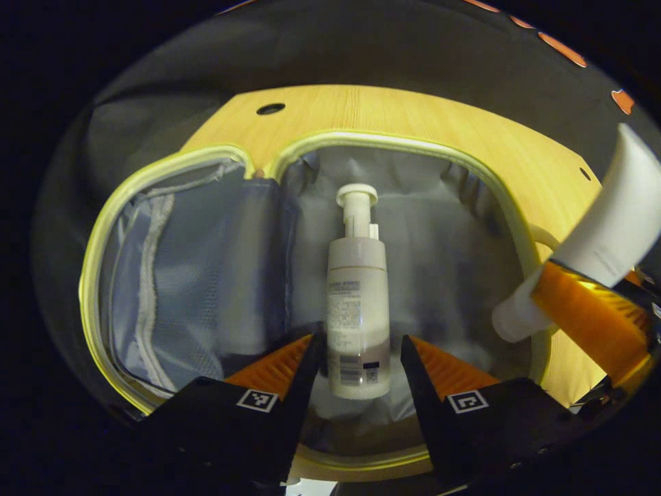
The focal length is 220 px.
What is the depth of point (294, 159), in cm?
20.0
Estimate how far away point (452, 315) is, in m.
0.191
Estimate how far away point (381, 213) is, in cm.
23.1
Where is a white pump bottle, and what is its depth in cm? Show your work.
Position in the image: (357, 289)
Endpoints: (326, 292), (388, 292)
Span in the image = 388 - 326 = 62 px
Physical span ≈ 4.5 cm
Distance = focal length · physical span / span in the image = 220 · 4.5 / 62 = 16.0 cm
